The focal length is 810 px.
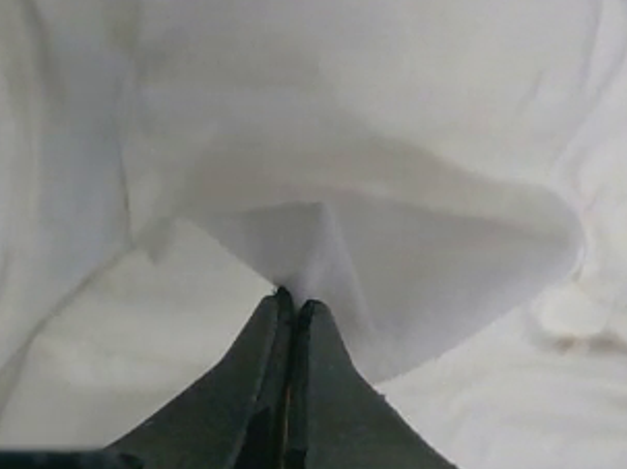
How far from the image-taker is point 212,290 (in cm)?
25.7

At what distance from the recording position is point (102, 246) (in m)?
0.23

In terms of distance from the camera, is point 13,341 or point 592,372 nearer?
point 13,341

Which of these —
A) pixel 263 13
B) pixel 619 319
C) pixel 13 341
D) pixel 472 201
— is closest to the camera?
pixel 263 13

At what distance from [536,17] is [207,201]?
115 mm

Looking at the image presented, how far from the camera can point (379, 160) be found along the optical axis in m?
0.26

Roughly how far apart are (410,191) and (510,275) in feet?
0.19

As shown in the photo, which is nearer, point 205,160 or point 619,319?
point 205,160

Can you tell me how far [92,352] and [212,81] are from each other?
0.09 metres

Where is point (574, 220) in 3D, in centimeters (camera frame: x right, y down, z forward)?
(9.9, -0.6, 30.6)

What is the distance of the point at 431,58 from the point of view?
239mm

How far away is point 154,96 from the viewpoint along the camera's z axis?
0.22m

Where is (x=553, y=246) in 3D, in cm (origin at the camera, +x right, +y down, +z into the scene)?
(9.1, 0.5, 30.4)

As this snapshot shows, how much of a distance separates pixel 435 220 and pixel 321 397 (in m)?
0.19

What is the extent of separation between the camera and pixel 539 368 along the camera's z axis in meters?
0.36

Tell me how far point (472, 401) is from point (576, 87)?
152 mm

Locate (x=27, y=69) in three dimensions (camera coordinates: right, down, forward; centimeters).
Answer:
(-6.9, -4.0, 19.7)

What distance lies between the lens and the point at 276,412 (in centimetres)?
9.4

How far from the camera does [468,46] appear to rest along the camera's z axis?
0.24 m

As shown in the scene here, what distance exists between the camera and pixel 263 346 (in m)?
0.12

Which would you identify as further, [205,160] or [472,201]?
[472,201]

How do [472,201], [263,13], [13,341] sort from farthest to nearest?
1. [472,201]
2. [13,341]
3. [263,13]

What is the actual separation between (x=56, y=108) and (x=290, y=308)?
0.331 feet
